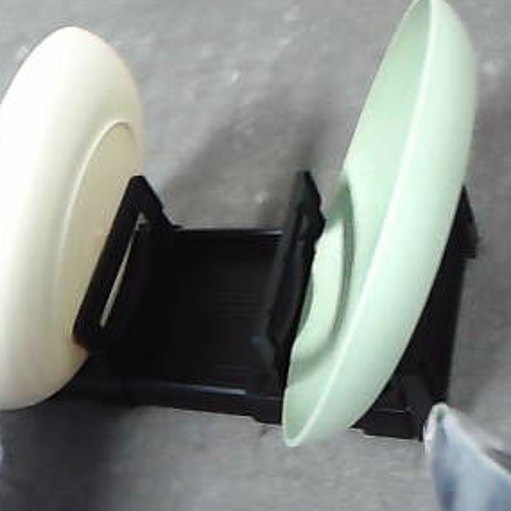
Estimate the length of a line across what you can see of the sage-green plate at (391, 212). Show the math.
True size ~ 16.2 cm
Opposite edges: (317, 440), (456, 14)
Size in the image = sqrt((456 - 317)**2 + (440 - 14)**2) = 448 px
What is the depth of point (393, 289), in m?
0.262
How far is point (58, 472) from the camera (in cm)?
45.8
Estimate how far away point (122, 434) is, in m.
0.456
